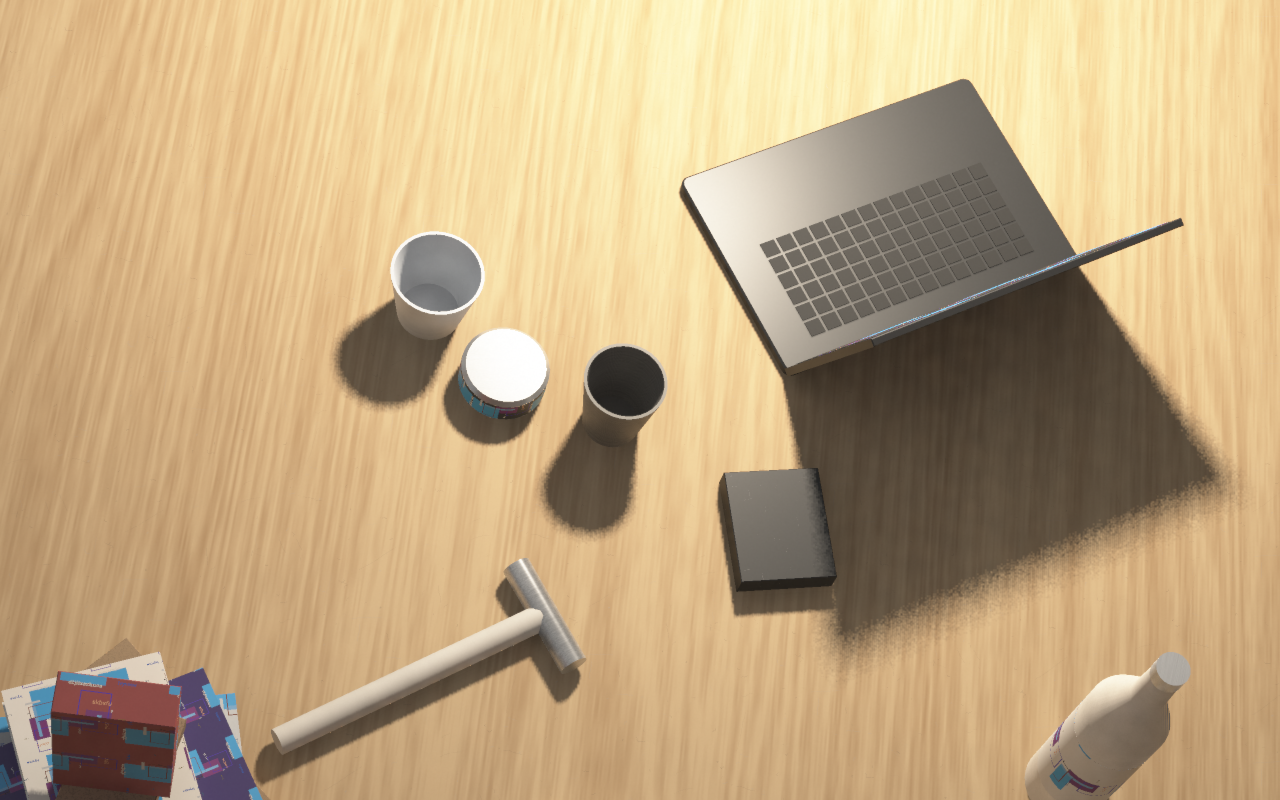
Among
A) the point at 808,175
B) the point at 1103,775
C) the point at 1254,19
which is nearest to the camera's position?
the point at 1103,775

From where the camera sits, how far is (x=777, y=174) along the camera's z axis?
2.859 metres

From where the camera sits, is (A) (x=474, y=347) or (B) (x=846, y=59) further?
(B) (x=846, y=59)

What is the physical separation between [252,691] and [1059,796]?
2.414 feet

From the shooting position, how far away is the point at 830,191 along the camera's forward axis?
9.386ft

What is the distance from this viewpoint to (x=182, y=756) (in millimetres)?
2393

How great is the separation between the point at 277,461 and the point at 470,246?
10.77 inches

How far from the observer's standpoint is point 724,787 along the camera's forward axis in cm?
257.2

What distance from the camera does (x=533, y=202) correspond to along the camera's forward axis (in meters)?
2.809

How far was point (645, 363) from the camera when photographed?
2.668 meters

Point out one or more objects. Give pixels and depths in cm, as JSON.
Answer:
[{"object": "box", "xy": [114, 733], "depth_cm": 222.0}, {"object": "cup", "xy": [435, 283], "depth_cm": 274.3}]

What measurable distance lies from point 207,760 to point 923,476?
2.493ft

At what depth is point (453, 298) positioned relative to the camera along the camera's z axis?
2.741 metres

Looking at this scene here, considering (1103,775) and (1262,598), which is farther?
(1262,598)

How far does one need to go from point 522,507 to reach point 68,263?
49.2 cm

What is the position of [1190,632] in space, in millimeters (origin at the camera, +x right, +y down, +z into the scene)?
(530, 224, 2724)

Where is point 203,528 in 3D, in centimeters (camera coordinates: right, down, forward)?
(-40.1, 11.8, 259.6)

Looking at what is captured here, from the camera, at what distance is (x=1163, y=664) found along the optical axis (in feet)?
7.764
